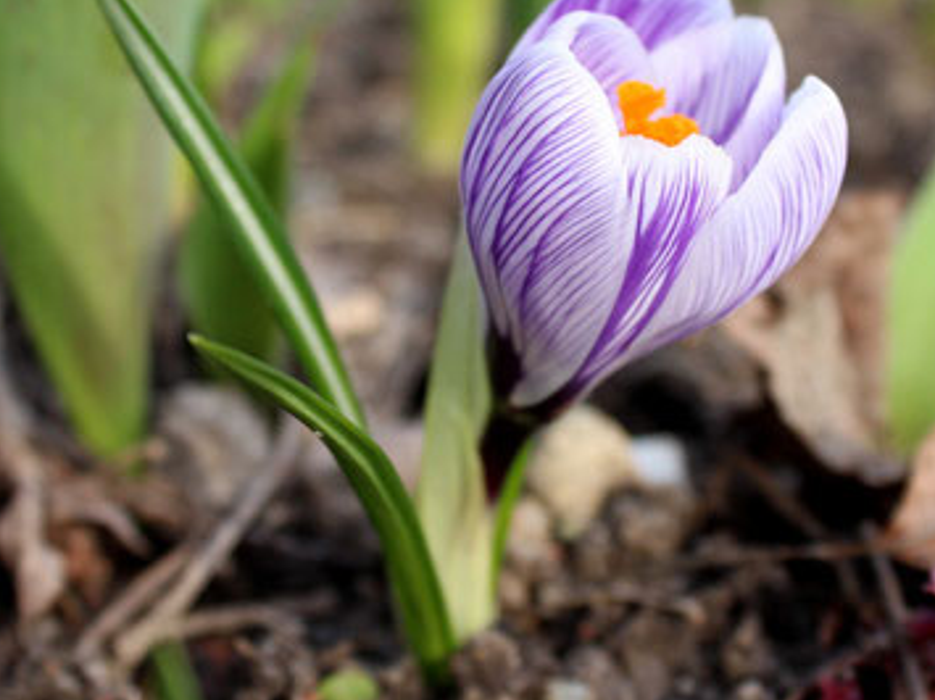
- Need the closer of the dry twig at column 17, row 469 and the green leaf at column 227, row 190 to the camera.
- the green leaf
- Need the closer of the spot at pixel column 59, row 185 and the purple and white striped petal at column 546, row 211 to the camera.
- the purple and white striped petal at column 546, row 211
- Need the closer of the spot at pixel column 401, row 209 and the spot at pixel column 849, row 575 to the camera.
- the spot at pixel column 849, row 575
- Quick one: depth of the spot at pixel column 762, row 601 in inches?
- ~11.7in
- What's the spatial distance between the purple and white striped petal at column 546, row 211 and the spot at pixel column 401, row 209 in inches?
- ~8.4in
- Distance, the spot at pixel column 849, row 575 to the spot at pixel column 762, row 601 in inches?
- ~0.5in
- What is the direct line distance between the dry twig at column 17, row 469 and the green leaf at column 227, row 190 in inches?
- ~3.3in
